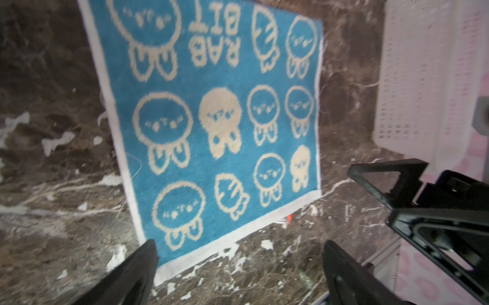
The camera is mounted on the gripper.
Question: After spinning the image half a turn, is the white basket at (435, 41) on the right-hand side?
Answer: no

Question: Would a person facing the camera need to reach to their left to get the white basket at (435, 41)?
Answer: yes

